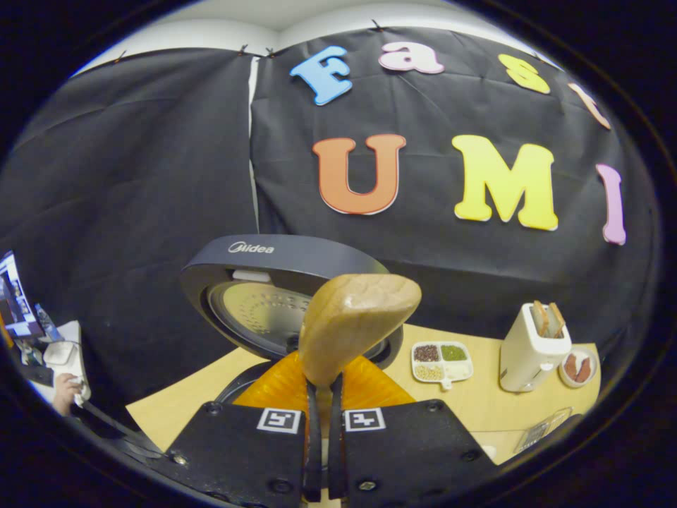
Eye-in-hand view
* **3D dist point (302, 87) to the wooden spoon at (351, 321):** 38.3 in
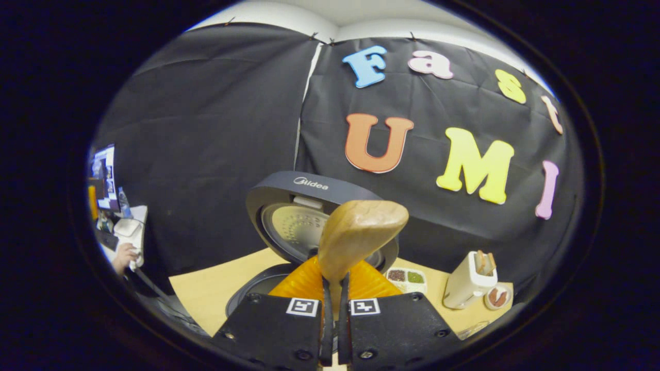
* **3D dist point (203, 230) to the wooden spoon at (361, 230):** 44.1 in
